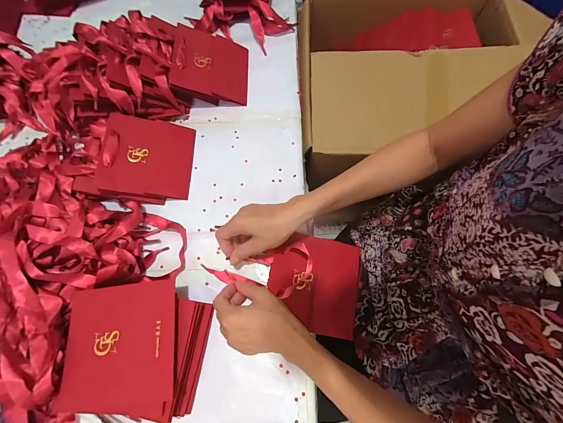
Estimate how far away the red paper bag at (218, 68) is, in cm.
52.3
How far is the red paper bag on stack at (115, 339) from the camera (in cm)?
35.1
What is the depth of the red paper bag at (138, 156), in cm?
47.0
